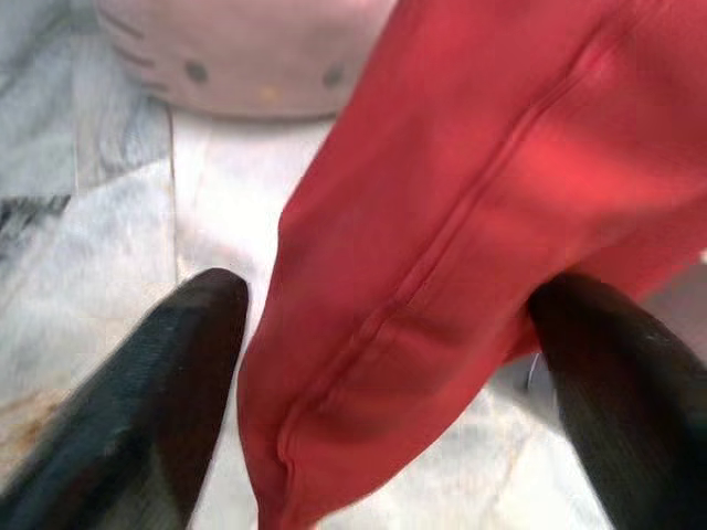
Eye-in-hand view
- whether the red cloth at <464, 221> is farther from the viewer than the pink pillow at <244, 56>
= No
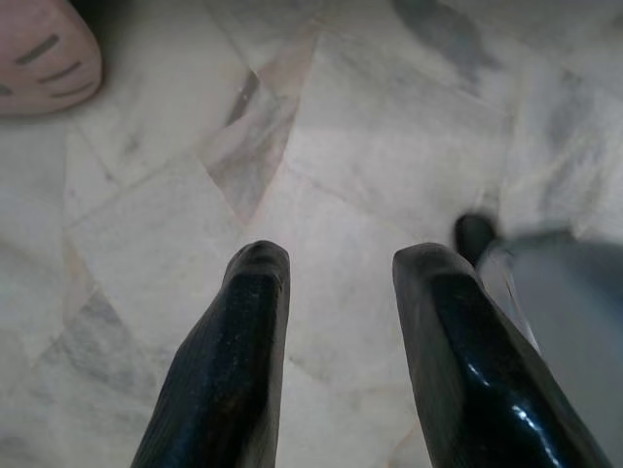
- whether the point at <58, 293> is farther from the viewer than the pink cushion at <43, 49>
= Yes
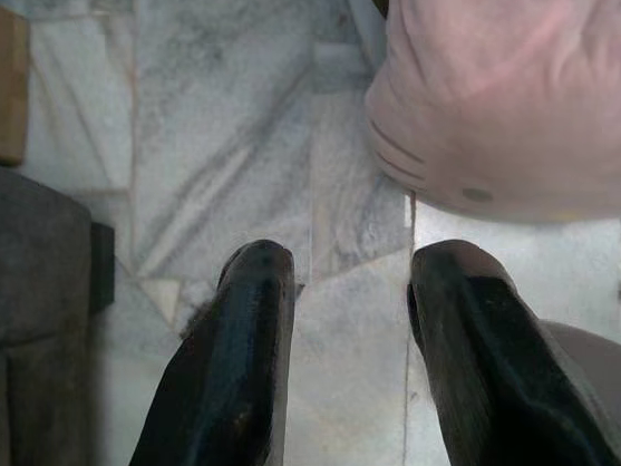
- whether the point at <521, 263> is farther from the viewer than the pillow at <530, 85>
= Yes
